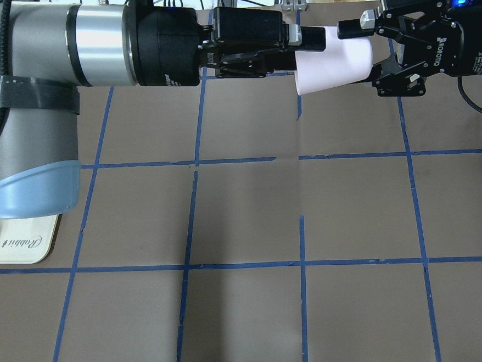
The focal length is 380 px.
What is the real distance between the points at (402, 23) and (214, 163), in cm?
59.1
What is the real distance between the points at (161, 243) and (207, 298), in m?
0.16
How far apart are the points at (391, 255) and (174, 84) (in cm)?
58.1
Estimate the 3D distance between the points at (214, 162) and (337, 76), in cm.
53.6
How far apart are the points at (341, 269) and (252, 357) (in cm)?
23.5
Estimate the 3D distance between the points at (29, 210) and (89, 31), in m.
0.16
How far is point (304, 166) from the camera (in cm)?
87.2
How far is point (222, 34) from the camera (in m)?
0.32
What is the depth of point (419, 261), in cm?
77.4
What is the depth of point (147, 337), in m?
0.74
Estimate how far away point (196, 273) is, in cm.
79.0
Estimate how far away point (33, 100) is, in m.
0.32
